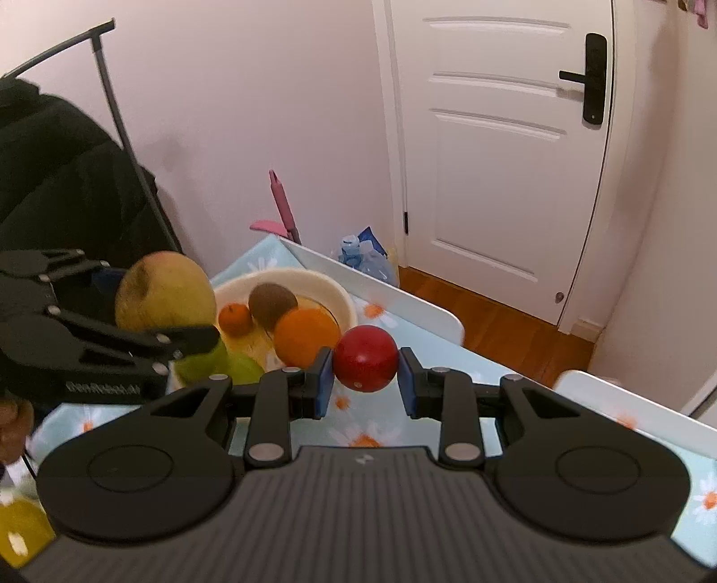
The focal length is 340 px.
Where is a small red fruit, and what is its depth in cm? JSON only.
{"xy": [365, 358], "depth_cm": 12.9}
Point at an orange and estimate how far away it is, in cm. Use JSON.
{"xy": [307, 337], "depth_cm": 28.5}
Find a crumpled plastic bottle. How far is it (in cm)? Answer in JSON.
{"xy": [358, 255], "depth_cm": 99.7}
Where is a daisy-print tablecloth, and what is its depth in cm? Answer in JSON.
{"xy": [358, 430], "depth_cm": 26.2}
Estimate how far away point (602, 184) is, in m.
0.802
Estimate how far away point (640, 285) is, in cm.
68.6
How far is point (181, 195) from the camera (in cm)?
73.3
